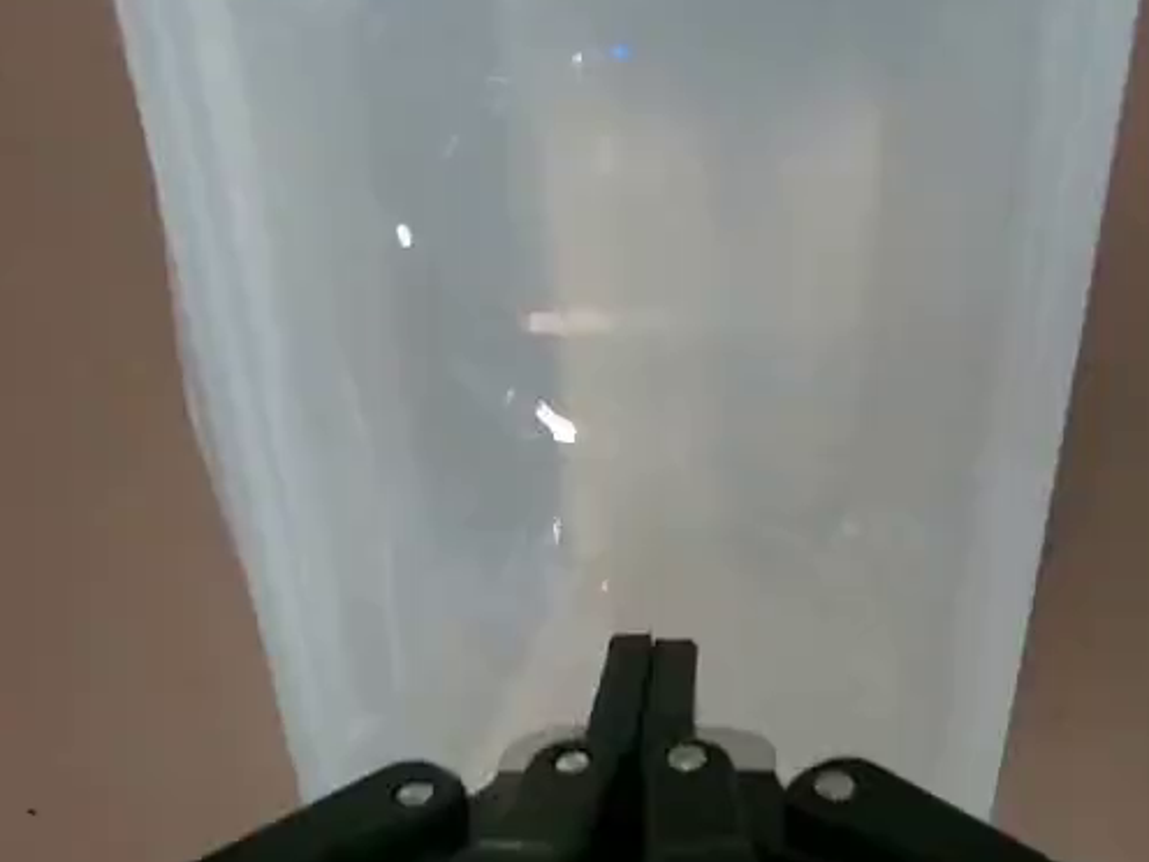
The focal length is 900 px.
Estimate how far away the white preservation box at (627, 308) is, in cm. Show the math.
Physical size ≈ 26.3 cm
Endpoints: (179, 308), (1082, 308)
Apparent size = 1082 - 179 = 903 px
Distance = focal length * physical size / apparent size = 900 * 26.3 / 903 = 26.2 cm
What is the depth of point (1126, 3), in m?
0.236
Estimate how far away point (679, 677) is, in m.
0.132
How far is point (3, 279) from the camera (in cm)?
26.6
